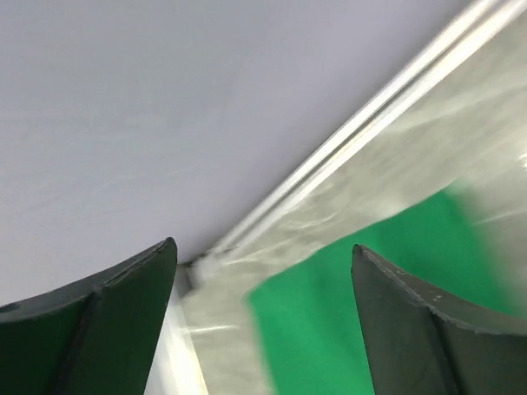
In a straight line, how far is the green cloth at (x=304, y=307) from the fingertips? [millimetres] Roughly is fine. 155 millimeters
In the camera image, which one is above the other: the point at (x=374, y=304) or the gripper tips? the gripper tips
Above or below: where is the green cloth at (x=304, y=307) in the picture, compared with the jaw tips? below
